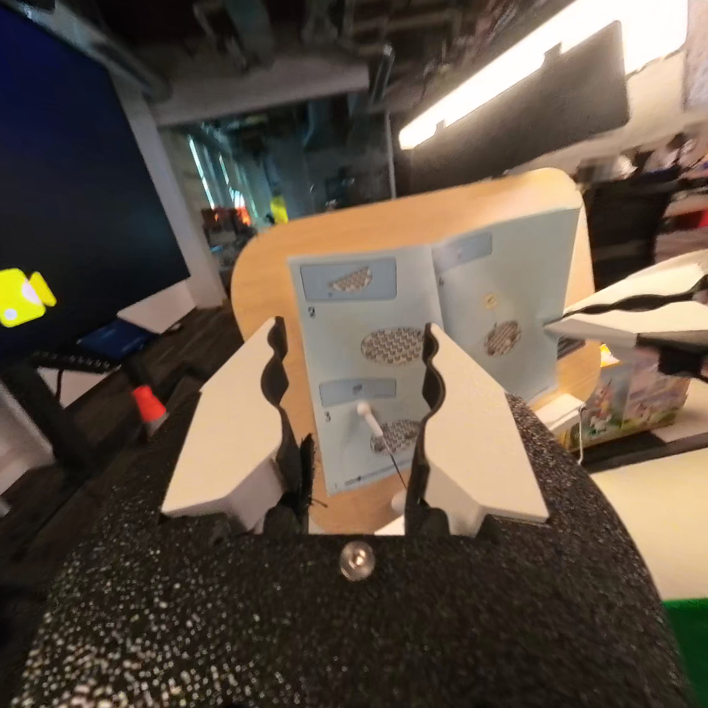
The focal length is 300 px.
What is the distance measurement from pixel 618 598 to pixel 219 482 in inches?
2.98

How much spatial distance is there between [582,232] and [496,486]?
0.33 metres

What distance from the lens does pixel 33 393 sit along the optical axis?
0.89 m

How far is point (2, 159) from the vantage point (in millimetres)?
858

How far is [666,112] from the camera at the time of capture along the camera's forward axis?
0.31m

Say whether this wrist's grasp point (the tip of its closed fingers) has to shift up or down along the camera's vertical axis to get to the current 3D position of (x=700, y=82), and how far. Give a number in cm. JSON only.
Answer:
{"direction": "up", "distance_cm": 17.6}

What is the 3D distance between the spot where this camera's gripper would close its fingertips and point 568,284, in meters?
0.26

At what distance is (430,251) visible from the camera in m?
0.22

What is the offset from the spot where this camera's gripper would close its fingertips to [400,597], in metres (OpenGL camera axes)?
(0.007, -0.053, 0.107)

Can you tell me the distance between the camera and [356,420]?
8.65 inches

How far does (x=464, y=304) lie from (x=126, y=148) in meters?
1.87

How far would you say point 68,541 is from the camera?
1.29 metres

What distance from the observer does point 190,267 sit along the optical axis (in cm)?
458.2

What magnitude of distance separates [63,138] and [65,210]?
28.6 centimetres

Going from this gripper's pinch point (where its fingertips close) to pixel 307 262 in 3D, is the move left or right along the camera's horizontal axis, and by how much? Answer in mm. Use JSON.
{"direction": "left", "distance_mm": 29}

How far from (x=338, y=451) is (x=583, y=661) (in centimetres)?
18.6

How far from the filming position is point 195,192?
15.558 feet

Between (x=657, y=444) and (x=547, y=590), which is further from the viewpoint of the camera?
(x=657, y=444)

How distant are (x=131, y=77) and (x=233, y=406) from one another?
16.174 feet

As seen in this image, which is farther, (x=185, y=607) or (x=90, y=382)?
(x=90, y=382)

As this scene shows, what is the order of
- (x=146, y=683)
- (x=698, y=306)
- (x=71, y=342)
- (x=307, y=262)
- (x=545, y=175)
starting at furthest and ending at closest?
(x=71, y=342) > (x=545, y=175) > (x=698, y=306) > (x=307, y=262) > (x=146, y=683)

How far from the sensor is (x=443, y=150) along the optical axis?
13.62 inches

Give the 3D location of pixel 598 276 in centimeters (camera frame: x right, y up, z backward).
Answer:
(157.3, 49.7, -191.3)

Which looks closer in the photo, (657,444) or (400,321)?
(400,321)

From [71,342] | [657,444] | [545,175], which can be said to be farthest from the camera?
[71,342]

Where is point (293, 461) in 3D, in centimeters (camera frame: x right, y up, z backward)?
(-1.7, -2.9, -8.1)

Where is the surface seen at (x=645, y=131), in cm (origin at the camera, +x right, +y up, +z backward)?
(33.4, 25.6, -34.1)
